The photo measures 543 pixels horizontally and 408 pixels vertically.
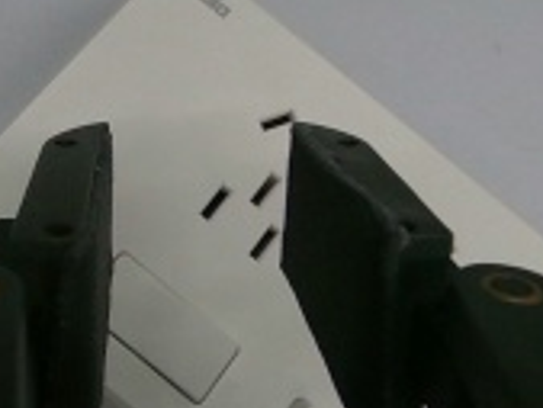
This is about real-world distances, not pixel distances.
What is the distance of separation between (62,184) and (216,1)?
0.249 feet

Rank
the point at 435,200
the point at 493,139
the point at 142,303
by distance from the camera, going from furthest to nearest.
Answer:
the point at 493,139, the point at 435,200, the point at 142,303

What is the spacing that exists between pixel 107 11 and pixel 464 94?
9.6 cm

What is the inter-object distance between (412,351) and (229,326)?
0.186 feet

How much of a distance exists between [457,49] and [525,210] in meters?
0.05

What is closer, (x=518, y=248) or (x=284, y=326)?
(x=284, y=326)

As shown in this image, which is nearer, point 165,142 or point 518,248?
point 165,142

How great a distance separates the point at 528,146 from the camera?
19.8 centimetres

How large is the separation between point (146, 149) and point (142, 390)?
0.153 ft

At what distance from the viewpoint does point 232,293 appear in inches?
5.41

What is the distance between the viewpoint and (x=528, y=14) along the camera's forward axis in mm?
207

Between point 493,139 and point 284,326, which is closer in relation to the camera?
point 284,326

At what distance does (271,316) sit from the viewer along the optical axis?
0.14 m

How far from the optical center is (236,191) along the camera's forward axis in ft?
0.47

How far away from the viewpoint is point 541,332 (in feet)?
0.24

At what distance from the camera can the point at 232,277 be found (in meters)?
0.14

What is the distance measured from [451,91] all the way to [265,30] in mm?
64

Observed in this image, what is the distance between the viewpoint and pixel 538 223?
19.4 centimetres

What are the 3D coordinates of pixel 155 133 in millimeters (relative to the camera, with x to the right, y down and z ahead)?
(-24, -14, 139)

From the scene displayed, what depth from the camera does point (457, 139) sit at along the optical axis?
0.627ft

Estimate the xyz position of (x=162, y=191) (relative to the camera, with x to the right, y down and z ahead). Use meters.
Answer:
(-0.022, -0.003, 0.137)

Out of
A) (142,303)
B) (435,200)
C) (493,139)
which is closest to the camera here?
(142,303)

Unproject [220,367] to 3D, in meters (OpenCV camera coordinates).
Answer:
(-0.010, 0.031, 0.133)
